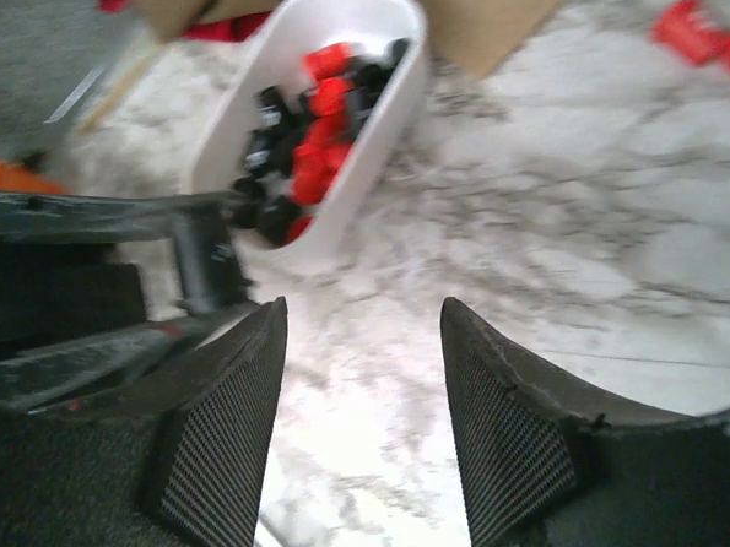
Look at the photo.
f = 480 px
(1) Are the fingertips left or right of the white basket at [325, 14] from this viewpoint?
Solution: right
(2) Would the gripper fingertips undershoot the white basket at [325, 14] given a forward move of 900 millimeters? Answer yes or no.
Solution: No
